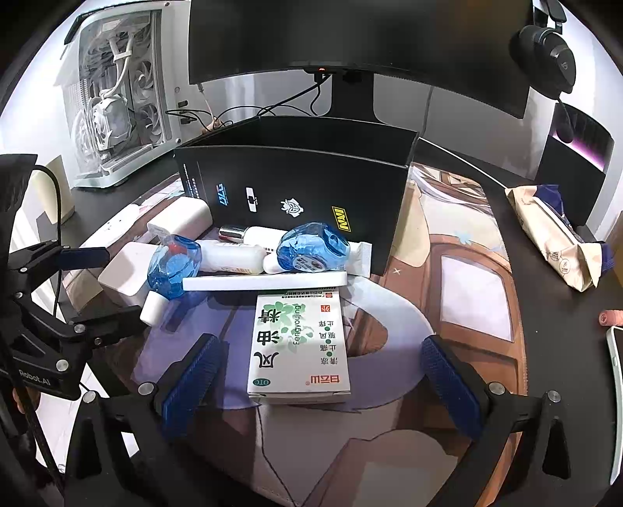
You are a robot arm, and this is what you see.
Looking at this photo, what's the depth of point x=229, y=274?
144 millimetres
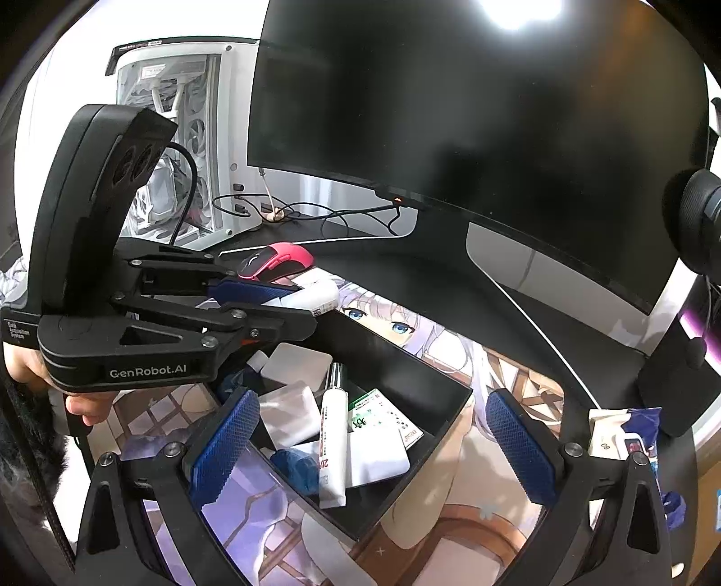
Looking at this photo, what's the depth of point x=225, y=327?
109 millimetres
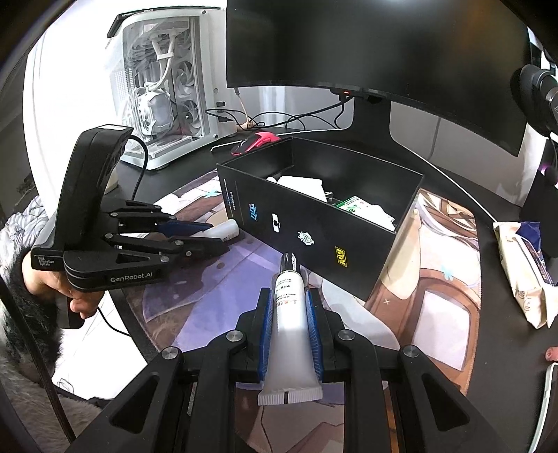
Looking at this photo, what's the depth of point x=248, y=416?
99 millimetres
